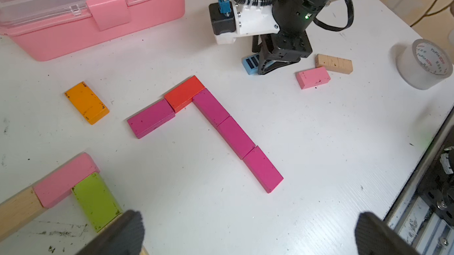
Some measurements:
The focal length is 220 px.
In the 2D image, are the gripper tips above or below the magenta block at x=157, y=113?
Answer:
The gripper tips appear below the magenta block at x=157, y=113 in the 2D image.
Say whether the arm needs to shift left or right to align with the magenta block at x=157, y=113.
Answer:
Left for the magenta block at x=157, y=113.
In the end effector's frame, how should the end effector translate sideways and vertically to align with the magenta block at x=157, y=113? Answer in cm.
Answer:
The sideways and vertical offset from the gripper's axis to the magenta block at x=157, y=113 is 13.7 centimetres left and 8.0 centimetres down.
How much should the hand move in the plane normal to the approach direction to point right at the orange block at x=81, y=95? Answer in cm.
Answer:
Aligning the claw with the orange block at x=81, y=95 in the gripper's own frame takes 24.1 centimetres left and 5.2 centimetres down.
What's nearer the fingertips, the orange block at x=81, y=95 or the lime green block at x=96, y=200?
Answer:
That would be the lime green block.
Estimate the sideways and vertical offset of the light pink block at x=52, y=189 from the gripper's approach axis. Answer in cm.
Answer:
The gripper should go 23.4 centimetres left and 12.1 centimetres down.
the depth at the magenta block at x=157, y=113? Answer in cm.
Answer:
It's 32.6 centimetres away.
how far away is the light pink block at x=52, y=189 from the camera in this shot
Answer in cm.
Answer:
That's 26.0 centimetres.
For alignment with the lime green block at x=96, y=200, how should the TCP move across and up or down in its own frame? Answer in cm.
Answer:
Shift 18.5 centimetres left and 13.4 centimetres down.
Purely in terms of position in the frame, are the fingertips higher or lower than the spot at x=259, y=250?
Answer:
In the frame, the fingertips appear higher than the spot at x=259, y=250.
